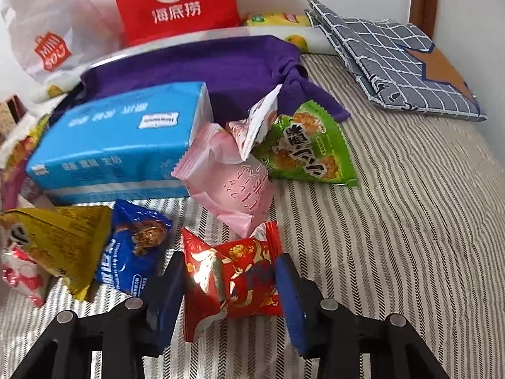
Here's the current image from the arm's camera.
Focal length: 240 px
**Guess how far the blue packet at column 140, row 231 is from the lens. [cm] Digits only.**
14.5

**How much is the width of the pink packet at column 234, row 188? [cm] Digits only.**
3.7

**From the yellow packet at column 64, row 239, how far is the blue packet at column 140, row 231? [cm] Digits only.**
5.1

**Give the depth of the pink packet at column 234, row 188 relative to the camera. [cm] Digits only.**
14.2

